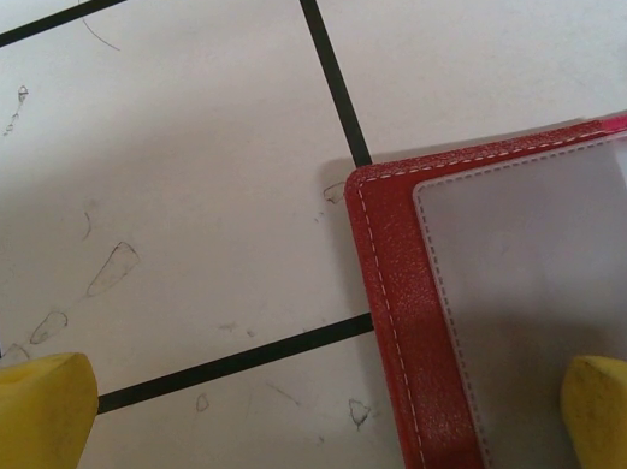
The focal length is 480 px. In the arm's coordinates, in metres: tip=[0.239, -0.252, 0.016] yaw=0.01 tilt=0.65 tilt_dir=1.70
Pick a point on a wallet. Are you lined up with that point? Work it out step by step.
Wallet: pixel (518, 256)
Where the gripper would land if lowered vertically: (332, 370)
Gap right in the image ≈ 0.039 m
Gap up in the image ≈ 0.025 m
Image right, in the arm's axes = (cos(yaw), sin(yaw)) = (cos(0.01), sin(0.01)) = (1.000, 0.010)
Image up, in the arm's axes = (-sin(yaw), cos(yaw)) = (-0.010, 1.000)
Move = gap right * image right + gap up * image up = 0.039 * (1.000, 0.010) + 0.025 * (-0.010, 1.000) = (0.039, 0.025) m
New position = tip + move = (0.239, -0.252) + (0.039, 0.025) = (0.278, -0.227) m
Length of the move = sqrt(0.039^2 + 0.025^2) = 0.046 m
Lined up (within 0.02 m)? 0.046 >= 0.02, so no
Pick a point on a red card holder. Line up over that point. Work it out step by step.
Red card holder: pixel (445, 455)
Where the gripper would land if lowered vertically: (332, 370)
Gap right in the image ≈ 0.024 m
Gap up in the image ≈ -0.015 m
Image right, in the arm's axes = (cos(yaw), sin(yaw)) = (cos(0.01), sin(0.01)) = (1.000, 0.010)
Image up, in the arm's axes = (-sin(yaw), cos(yaw)) = (-0.010, 1.000)
Move = gap right * image right + gap up * image up = 0.024 * (1.000, 0.010) + (-0.015) * (-0.010, 1.000) = (0.024, -0.015) m
New position = tip + move = (0.239, -0.252) + (0.024, -0.015) = (0.263, -0.267) m
Length of the move = sqrt(0.024^2 + (-0.015)^2) = 0.028 m
Lined up to begin with (within 0.02 m)? 0.028 >= 0.02, so no
